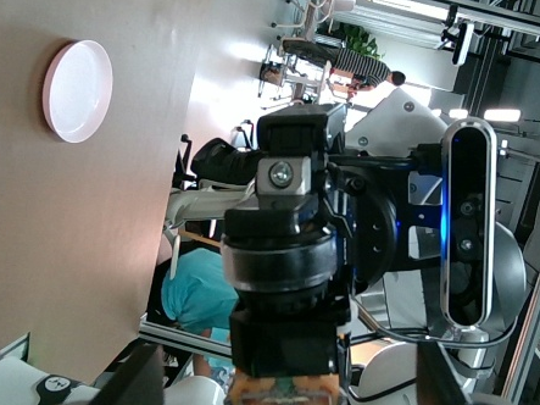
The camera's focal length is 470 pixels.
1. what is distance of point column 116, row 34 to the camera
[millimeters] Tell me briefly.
Approximately 969mm.
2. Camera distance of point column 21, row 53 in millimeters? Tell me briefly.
Approximately 729mm.
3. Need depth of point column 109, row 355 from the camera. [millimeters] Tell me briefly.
1397mm.
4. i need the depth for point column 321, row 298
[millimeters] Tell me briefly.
About 248mm from the camera.
